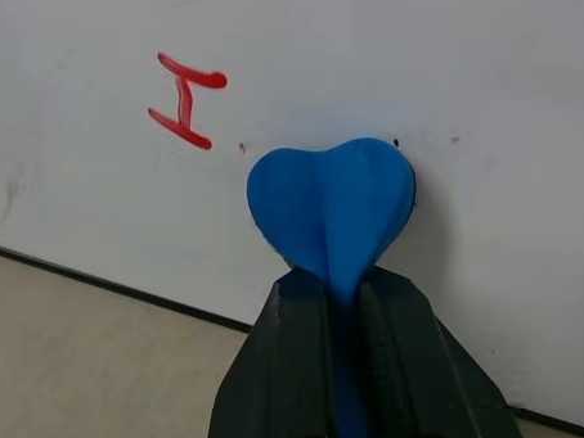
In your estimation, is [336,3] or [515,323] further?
[515,323]

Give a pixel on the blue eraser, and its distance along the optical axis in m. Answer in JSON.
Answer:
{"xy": [332, 204], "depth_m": 0.099}

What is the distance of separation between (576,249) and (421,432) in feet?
0.210

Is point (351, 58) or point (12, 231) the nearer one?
point (351, 58)

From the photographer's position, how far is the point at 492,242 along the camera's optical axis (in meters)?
0.110

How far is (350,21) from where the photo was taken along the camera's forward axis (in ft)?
0.309

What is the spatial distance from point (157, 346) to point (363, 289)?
0.320 ft

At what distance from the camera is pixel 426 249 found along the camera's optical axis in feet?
0.379

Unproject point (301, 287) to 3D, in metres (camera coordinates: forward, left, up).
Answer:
(0.085, -0.002, -0.011)

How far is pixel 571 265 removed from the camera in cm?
10.6

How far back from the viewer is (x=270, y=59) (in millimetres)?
104

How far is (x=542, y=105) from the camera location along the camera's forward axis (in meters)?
0.092

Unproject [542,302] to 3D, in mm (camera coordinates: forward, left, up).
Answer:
(113, -55, -19)

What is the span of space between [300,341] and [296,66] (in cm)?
5.8

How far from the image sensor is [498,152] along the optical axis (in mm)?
99

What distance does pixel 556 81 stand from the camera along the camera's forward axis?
0.089 meters

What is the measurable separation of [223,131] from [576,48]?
0.072m

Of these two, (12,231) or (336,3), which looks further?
(12,231)
